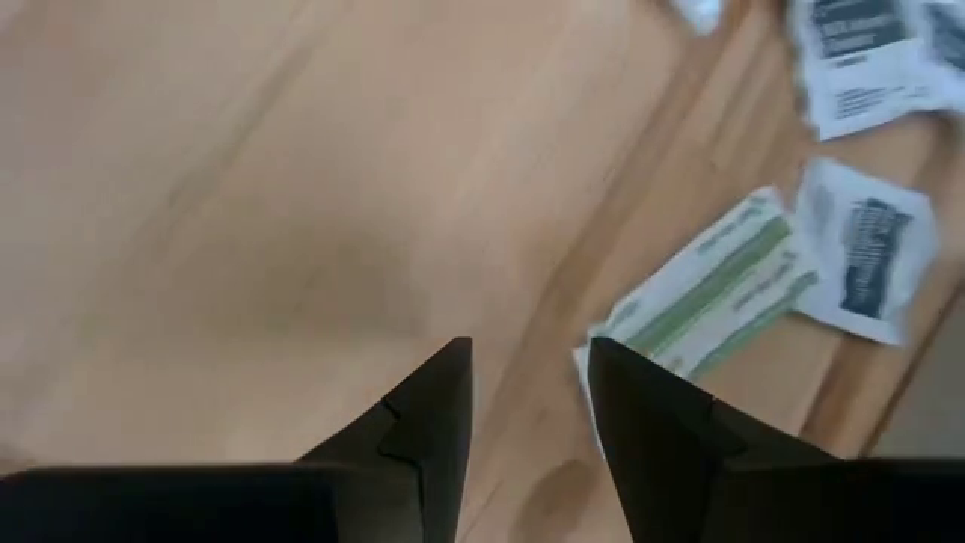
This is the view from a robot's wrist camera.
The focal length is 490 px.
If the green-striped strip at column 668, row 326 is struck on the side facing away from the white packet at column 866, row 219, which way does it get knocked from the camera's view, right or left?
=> right
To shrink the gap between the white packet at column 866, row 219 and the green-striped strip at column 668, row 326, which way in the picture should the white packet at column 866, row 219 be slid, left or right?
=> left
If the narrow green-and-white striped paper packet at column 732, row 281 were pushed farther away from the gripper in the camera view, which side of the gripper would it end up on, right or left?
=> right
